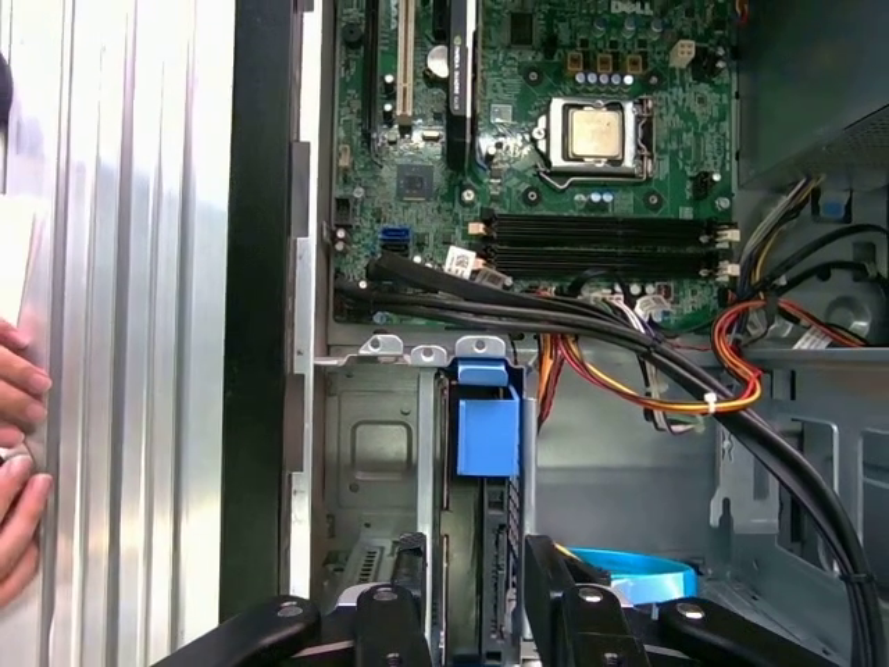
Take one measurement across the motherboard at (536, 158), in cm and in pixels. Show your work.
Actual size ≈ 24.3 cm
Edges: (336, 152), (732, 164)
Size in the image = √((732 - 336)² + (164 - 152)²) = 396 px
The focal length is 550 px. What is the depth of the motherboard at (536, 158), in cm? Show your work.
Depth = focal length × actual size / size in the image = 550 × 24.3 / 396 = 33.8 cm
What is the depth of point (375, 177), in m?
0.329
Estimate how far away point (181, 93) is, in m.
0.347
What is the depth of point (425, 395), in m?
0.192
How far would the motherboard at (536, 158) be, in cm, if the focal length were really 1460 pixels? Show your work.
Depth = focal length × actual size / size in the image = 1460 × 24.3 / 396 = 89.6 cm
